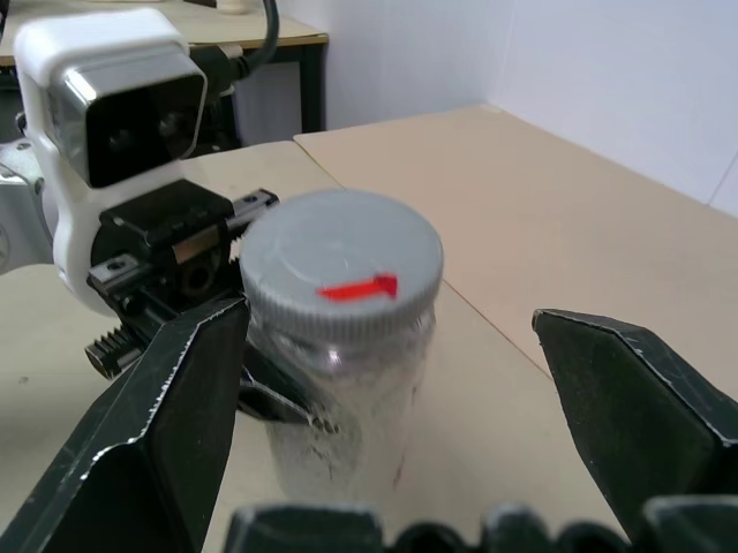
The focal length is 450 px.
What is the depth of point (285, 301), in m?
0.09
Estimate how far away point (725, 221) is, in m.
0.54
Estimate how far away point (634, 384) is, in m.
0.07
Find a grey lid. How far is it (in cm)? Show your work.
Location: (329, 241)
Opposite edges: (241, 266), (442, 266)
Apparent span = 442 - 241 = 201 px
Actual span ≈ 4.7 cm
Depth = focal length * actual span / apparent span = 450 * 4.7 / 201 = 10.5 cm
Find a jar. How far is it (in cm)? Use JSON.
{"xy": [341, 265], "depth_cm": 10.1}
